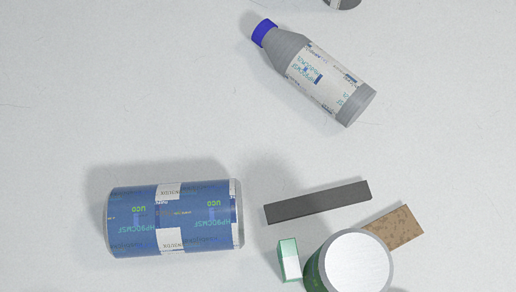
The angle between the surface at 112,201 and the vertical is 66 deg.
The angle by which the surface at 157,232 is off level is 32 deg.
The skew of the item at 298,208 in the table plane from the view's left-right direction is 14 deg.
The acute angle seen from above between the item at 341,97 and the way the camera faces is 47 deg.
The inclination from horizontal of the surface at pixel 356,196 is 0 deg.
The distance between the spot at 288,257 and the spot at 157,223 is 12 cm.
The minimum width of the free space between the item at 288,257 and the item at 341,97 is 13 cm.
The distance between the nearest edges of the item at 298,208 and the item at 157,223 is 2 cm.
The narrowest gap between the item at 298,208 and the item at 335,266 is 4 cm.
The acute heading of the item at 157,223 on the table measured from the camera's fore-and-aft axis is 86 deg.
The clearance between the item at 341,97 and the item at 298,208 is 6 cm.
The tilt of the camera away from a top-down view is 19 deg.
